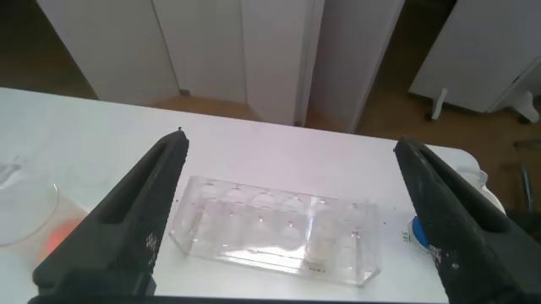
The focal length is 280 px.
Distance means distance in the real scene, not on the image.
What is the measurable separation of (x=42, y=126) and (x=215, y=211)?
40.2 centimetres

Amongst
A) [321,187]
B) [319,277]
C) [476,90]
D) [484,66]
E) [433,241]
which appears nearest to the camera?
[433,241]

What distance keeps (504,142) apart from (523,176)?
0.275m

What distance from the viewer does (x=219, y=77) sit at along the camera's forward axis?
1451 mm

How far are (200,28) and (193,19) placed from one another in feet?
0.142

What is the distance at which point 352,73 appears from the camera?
115.7 cm

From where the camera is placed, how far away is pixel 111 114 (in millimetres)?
509

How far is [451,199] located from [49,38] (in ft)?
9.078

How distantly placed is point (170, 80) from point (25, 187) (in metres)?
1.325

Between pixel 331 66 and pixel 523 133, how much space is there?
42.10 inches

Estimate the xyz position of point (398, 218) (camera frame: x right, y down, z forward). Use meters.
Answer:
(0.189, 0.092, 0.396)

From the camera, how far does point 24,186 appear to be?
311 mm

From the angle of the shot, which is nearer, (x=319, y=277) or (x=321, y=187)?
(x=319, y=277)

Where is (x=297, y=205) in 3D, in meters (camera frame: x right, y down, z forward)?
(0.035, 0.061, 0.333)

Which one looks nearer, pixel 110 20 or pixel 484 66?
pixel 110 20

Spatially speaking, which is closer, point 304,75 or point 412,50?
point 304,75

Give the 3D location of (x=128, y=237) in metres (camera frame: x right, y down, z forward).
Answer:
(-0.038, 0.022, 0.074)

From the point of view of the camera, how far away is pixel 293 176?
43.5 cm

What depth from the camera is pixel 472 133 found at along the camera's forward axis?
4.571ft

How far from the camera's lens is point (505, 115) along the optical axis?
146.0 cm

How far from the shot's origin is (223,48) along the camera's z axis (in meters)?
1.294

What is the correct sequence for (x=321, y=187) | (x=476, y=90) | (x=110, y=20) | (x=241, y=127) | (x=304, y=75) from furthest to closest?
(x=476, y=90) → (x=110, y=20) → (x=304, y=75) → (x=241, y=127) → (x=321, y=187)

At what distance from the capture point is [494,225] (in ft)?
0.259
